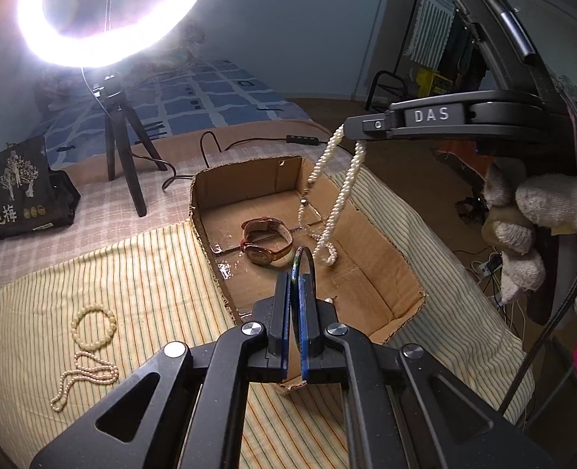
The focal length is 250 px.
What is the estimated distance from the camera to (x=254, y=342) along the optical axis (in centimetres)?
7.7

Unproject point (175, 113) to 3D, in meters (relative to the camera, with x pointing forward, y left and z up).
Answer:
(0.580, 0.319, 0.332)

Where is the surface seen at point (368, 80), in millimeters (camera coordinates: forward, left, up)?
(1798, -712, 1359)

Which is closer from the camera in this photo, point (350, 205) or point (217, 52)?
point (350, 205)

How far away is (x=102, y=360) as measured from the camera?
175mm

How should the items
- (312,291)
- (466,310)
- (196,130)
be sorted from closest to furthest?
(312,291) → (466,310) → (196,130)

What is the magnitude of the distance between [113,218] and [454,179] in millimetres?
1639

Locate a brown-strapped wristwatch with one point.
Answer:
(266, 241)

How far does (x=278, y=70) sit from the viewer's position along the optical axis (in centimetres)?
147.3

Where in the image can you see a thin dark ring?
(307,259)

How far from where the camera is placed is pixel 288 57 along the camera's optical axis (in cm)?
141.7

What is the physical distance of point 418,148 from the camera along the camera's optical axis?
4.727 feet

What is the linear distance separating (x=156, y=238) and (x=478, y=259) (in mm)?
1105

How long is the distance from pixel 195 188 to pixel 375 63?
7.113 ft

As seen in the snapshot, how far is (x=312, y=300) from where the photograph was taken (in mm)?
101

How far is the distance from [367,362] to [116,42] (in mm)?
363

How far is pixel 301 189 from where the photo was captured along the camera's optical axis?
1.216ft

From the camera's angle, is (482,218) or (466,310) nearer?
(466,310)

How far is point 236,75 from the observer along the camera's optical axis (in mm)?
918

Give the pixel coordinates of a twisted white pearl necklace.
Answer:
(345, 196)

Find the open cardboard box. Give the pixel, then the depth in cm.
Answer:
(365, 248), 28.6 cm

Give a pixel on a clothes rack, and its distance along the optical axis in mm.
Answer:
[448,37], 1205 mm
